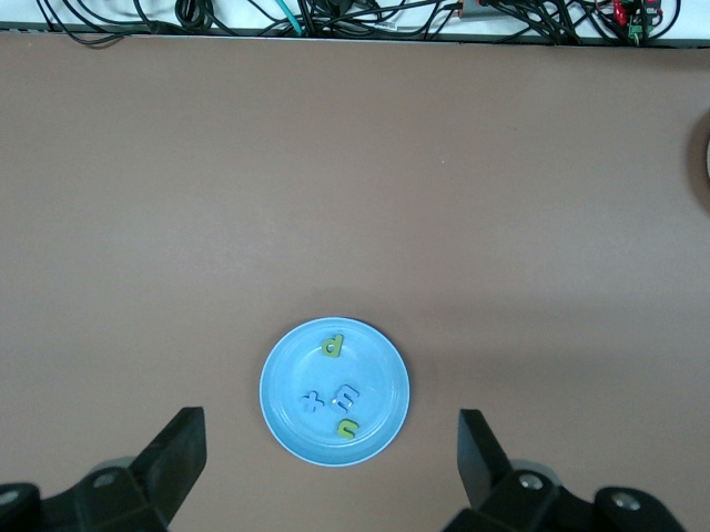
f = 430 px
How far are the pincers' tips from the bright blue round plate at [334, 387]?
Approximately 43.9 centimeters.
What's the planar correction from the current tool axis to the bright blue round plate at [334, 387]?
Left 2.3 centimeters, down 13.6 centimeters.
